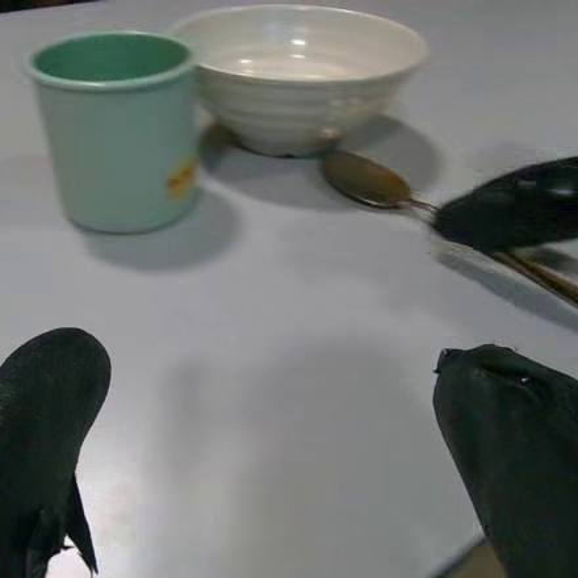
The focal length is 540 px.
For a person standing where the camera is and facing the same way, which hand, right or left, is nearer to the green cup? Left
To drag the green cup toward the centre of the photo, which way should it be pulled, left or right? Right
